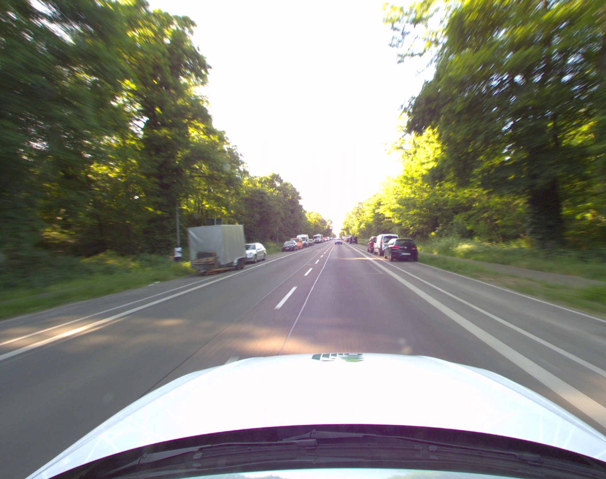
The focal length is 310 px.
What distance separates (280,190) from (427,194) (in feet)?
151

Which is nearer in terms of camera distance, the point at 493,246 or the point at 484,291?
the point at 484,291

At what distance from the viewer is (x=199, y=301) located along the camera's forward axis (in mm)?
8423

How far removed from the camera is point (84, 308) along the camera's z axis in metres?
8.75

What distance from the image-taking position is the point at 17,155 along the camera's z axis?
1178cm

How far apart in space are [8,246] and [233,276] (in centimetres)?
857

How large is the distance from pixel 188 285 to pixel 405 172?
31084 millimetres

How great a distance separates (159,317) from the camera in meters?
6.81

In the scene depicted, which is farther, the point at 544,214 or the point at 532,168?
the point at 544,214

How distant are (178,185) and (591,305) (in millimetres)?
24516

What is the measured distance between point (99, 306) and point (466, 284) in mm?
10547

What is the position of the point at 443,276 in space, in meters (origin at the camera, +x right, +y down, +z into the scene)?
(5.24, 1.37, 11.06)

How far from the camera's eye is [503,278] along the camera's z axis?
10.5 m

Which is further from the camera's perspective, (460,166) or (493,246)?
(493,246)

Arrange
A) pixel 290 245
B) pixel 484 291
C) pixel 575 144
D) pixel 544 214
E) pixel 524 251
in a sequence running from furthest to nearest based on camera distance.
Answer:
pixel 290 245 > pixel 524 251 > pixel 544 214 > pixel 575 144 > pixel 484 291

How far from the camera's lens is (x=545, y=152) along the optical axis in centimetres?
1261

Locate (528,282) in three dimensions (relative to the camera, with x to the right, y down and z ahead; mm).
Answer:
(7188, 1360, 9187)

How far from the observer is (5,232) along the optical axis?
1371cm

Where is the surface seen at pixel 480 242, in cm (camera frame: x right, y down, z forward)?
(1393, 25, 2296)

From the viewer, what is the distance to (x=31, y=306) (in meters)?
9.26

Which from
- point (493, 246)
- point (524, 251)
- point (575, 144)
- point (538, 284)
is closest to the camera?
point (538, 284)

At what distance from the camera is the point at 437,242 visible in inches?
1092

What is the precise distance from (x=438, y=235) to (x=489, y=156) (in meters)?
17.9
